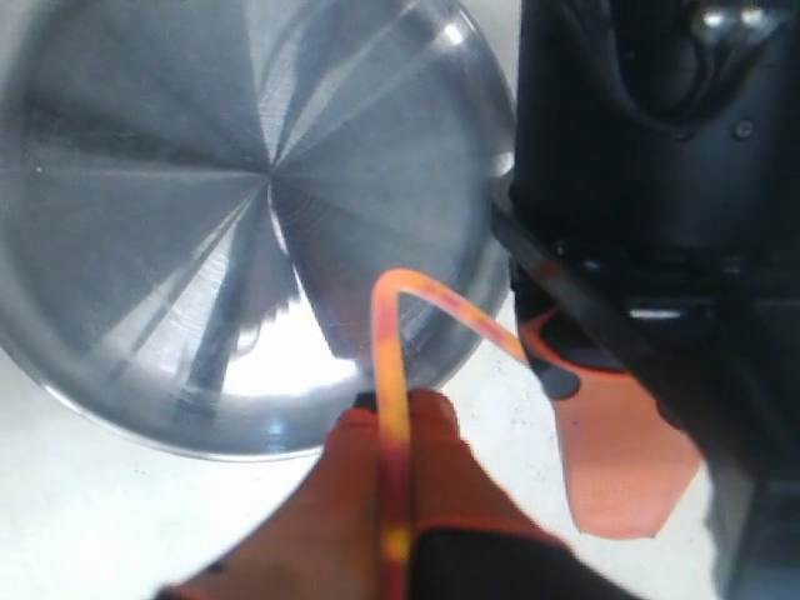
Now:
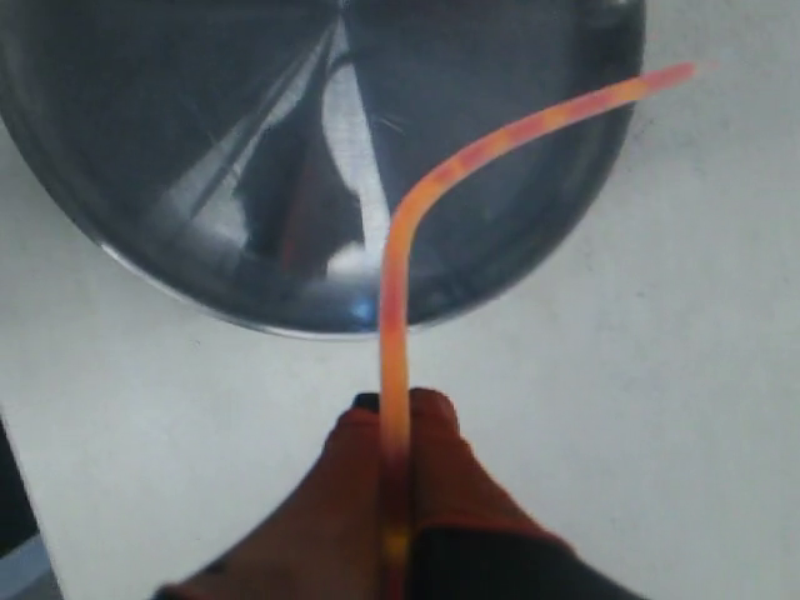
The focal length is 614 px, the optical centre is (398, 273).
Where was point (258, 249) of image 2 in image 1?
[197, 382]
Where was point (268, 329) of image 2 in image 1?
[207, 456]
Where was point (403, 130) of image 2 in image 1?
[326, 269]
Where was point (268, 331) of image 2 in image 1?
[207, 458]
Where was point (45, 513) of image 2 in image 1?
out of view
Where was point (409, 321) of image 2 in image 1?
hidden
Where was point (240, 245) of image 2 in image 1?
[179, 380]
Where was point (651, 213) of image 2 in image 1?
hidden
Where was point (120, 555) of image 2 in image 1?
out of view
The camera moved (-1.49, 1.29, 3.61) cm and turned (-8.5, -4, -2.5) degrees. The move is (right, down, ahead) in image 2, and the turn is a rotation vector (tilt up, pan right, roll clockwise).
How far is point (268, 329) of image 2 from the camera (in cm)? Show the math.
Match in image 1: (207, 456)
Lens distortion: small
With the camera's turn undone = (207, 456) rotated by (8.5, 4, 2.5) degrees = (253, 351)
Parallax in y = 351 - 329 = 22 px
Pixels from centre = 351 - 273 = 78 px
Depth = (focal length * move down - pixels from centre * move ahead) / parallax = (614 * 1.29 - 78 * 3.61) / 22 = (792.06 - 281.58) / 22 = 510.48 / 22 = 23.2 cm
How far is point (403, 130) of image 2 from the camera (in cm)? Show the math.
Match in image 1: (326, 269)
Lens distortion: small
With the camera's turn undone = (326, 269) rotated by (8.5, 4, 2.5) degrees = (371, 175)
Parallax in y = 175 - 130 = 45 px
Pixels from centre = 175 - 273 = -98 px
Depth = (focal length * move down - pixels from centre * move ahead) / parallax = (614 * 1.29 - (-98) * 3.61) / 45 = (792.06 - (-353.78)) / 45 = 1145.84 / 45 = 25.5 cm
